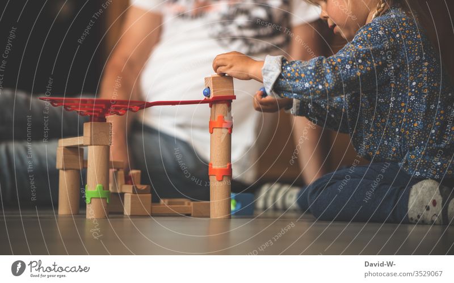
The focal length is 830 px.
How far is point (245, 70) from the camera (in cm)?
144.0
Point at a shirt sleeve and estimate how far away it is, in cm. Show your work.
Pixel: (333, 75)
Endpoints: (276, 97), (398, 46)
Size in pixels = √((398 − 276)² + (97 − 46)²) = 132 px
True size ≈ 22.5 cm
Distance from the camera = focal length × true size ÷ size in pixels = 830 × 22.5 ÷ 132 = 141.5 cm
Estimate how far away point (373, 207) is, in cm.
149.3
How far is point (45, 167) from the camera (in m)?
2.041
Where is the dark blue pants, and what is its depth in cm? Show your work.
Pixel: (360, 194)
Endpoints: (298, 199), (420, 179)
Size in pixels = √((420 − 298)² + (199 − 179)²) = 124 px
True size ≈ 22.8 cm
Distance from the camera = focal length × true size ÷ size in pixels = 830 × 22.8 ÷ 124 = 152.6 cm
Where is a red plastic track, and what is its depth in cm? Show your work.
Pixel: (121, 105)
Endpoints: (41, 98), (235, 97)
Size in pixels = √((235 − 41)² + (98 − 97)²) = 194 px
True size ≈ 33.9 cm
Distance from the camera = focal length × true size ÷ size in pixels = 830 × 33.9 ÷ 194 = 145.0 cm
